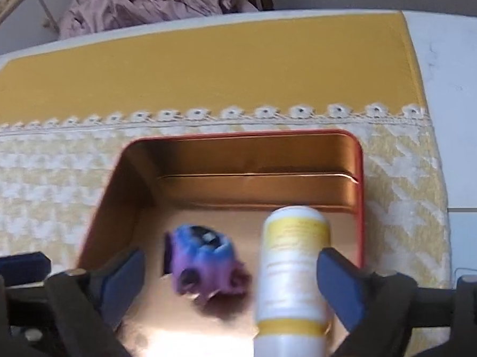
In this picture, the white-lidded jar is positioned, with respect to the purple toy, to the right.
the on-screen vertical direction for getting the purple toy to the white-lidded jar is down
